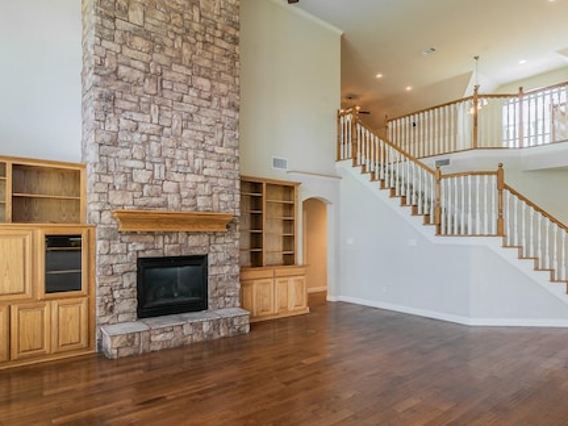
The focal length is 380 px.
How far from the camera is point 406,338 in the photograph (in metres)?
4.90

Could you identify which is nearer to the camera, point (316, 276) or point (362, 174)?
point (362, 174)

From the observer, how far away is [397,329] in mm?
5385

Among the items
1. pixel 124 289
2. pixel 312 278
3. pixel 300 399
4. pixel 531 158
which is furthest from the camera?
pixel 312 278

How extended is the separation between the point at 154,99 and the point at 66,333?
3.11 metres

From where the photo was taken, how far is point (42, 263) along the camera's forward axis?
4504 mm

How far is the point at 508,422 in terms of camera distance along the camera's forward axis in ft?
8.58

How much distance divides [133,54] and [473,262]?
5.64 metres

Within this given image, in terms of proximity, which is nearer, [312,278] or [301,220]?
[301,220]

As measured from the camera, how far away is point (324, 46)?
8.29m

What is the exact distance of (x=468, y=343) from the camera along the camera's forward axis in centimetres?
458

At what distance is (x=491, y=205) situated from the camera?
5803mm

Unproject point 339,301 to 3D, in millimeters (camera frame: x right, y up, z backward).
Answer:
(1185, -1863, -7716)

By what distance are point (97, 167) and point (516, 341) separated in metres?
5.74

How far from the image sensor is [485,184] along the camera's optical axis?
585 cm

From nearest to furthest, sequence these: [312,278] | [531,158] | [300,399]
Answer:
[300,399] < [531,158] < [312,278]

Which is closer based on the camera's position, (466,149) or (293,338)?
(293,338)

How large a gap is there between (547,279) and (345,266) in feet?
12.1

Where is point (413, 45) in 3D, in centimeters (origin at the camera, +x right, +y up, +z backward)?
(299, 380, -870)

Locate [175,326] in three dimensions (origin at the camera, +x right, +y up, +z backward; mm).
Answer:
(-1358, -1458, -4877)

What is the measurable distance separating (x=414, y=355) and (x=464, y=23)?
6831 millimetres

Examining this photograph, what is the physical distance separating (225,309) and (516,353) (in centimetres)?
393

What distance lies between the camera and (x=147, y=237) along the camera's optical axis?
5.18 metres
